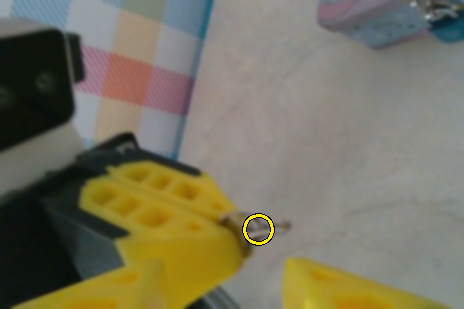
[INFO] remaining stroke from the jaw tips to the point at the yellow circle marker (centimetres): 2
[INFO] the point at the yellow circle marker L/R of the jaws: right
